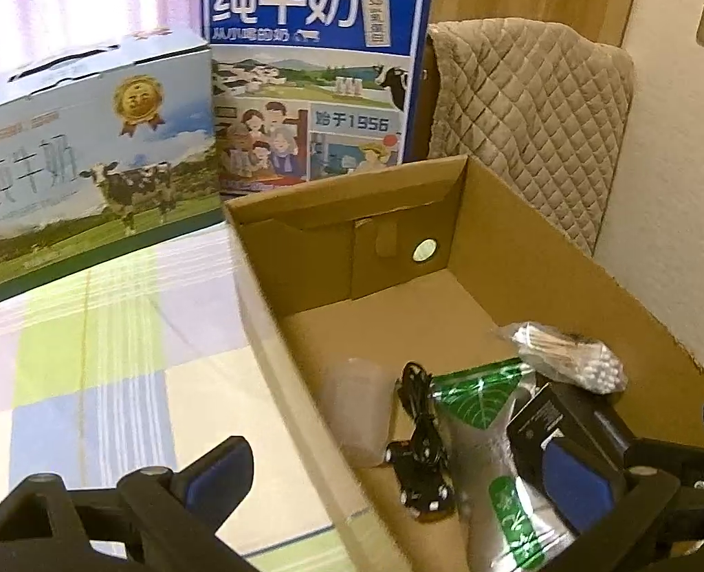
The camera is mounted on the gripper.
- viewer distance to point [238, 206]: 0.360 m.
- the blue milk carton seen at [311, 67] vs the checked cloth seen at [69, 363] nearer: The checked cloth.
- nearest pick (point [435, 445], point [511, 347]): Point [435, 445].
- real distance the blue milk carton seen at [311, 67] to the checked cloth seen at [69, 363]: 0.358 m.
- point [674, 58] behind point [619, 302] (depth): 0.334 m.
